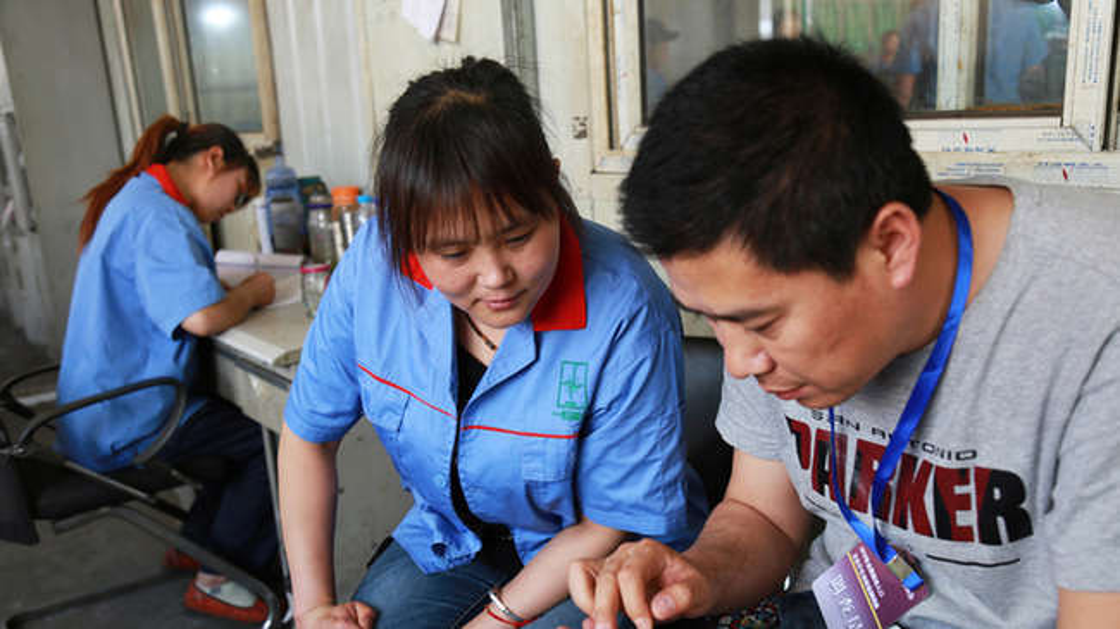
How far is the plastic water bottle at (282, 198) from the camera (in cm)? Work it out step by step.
Edge pixels: (280, 155), (289, 253)
Physical size ~ 33.2 cm
Size in pixels = sqrt((289 - 280)**2 + (253 - 155)**2) = 98 px
Focal length ~ 820 px
Depth = focal length * physical size / size in pixels = 820 * 33.2 / 98 = 277.8 cm
